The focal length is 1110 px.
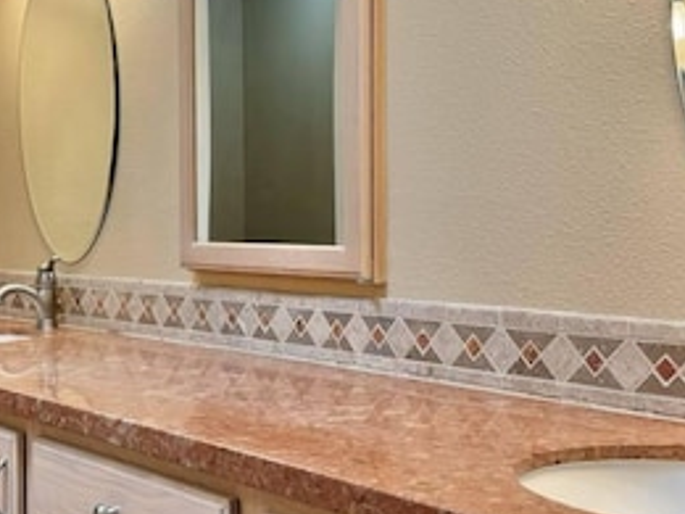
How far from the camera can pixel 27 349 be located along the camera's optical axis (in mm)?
2306

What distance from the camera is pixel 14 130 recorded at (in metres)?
2.94

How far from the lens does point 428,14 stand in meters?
1.80

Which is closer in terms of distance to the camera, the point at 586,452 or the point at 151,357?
the point at 586,452

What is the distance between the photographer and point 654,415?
149cm

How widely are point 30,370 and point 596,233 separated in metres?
1.02

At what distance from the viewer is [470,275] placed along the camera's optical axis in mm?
1747

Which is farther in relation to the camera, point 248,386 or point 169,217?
point 169,217

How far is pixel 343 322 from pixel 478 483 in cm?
86

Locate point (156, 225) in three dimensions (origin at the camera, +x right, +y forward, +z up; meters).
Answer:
(-0.41, 2.43, 0.07)

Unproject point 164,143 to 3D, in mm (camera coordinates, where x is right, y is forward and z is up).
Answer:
(-388, 2397, 247)

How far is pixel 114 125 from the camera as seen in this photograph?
8.36 feet

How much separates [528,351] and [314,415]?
1.14ft

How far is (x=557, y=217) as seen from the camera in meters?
1.62

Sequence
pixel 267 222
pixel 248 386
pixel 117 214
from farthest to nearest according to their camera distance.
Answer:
pixel 117 214 → pixel 267 222 → pixel 248 386

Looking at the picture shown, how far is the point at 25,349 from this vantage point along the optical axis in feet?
7.57

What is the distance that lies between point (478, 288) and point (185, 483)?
57 centimetres

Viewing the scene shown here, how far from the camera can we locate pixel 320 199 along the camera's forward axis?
1.99 meters

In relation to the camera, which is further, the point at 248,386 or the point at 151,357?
the point at 151,357

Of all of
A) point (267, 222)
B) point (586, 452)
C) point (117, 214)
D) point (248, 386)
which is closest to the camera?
point (586, 452)

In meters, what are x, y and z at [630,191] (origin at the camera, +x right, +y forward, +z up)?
(0.38, 1.52, 0.09)

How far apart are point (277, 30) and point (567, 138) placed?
2.33 feet

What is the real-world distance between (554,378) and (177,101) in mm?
1099
